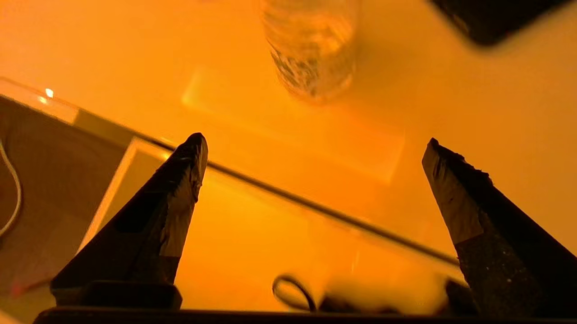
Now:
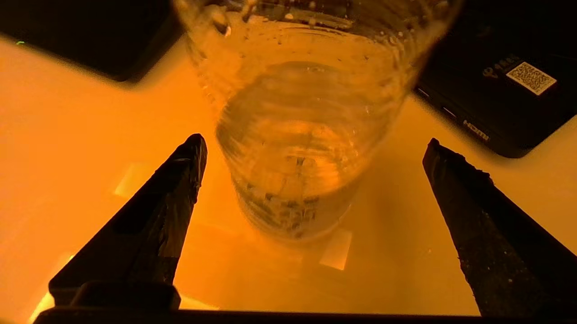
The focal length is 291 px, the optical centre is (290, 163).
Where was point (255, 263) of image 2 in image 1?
[279, 110]
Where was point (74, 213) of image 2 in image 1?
[171, 82]
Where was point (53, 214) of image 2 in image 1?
[160, 83]
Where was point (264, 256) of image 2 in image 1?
[284, 105]
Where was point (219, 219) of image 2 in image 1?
[257, 84]
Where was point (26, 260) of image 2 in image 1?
[151, 108]
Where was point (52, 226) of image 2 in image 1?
[160, 89]
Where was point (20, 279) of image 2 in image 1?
[150, 117]
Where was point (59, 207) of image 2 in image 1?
[162, 78]
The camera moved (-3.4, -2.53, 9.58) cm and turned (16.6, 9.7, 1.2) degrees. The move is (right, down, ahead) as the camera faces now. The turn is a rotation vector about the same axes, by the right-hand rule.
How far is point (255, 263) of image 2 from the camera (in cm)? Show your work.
In image 1: (279, 110)
Lens distortion: small
Without the rotation = (279, 110) rotated by (-16.6, -9.7, -1.2) degrees = (229, 196)
Disparity in y = 196 - 263 = -67 px
Pixels from centre = 196 - 163 = 33 px
Depth = (focal length × move down - pixels from centre × move ahead) / disparity = (291 × (-2.53) - 33 × 9.58) / (-67) = (-736.23 - 316.14) / (-67) = -1052.37 / (-67) = 15.7 cm
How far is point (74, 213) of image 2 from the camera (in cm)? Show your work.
In image 1: (171, 82)
Lens distortion: small
Without the rotation = (171, 82) rotated by (-16.6, -9.7, -1.2) degrees = (113, 168)
Disparity in y = 168 - 213 = -45 px
Pixels from centre = 168 - 163 = 5 px
Depth = (focal length × move down - pixels from centre × move ahead) / disparity = (291 × (-2.53) - 5 × 9.58) / (-45) = (-736.23 - 47.9) / (-45) = -784.13 / (-45) = 17.4 cm
